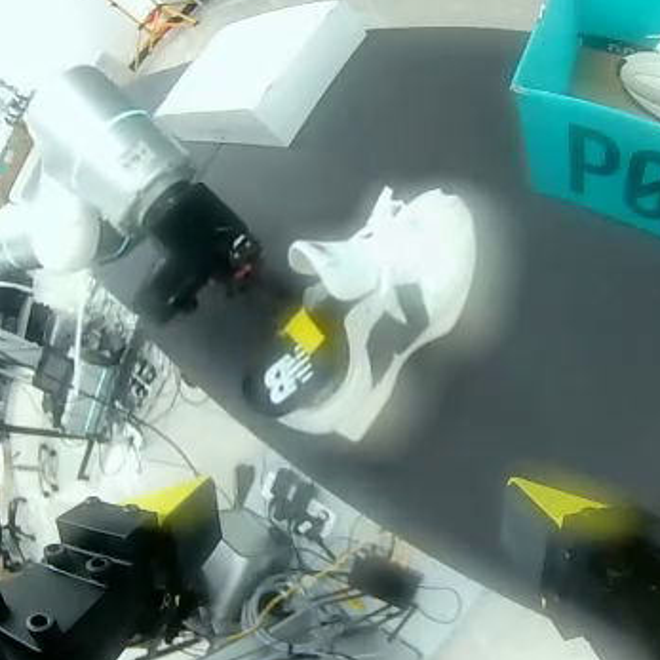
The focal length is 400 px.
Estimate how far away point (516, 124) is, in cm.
42.8
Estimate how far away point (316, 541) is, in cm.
109.9
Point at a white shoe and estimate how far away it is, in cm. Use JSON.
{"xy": [398, 278], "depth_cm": 36.7}
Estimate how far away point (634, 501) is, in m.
0.29
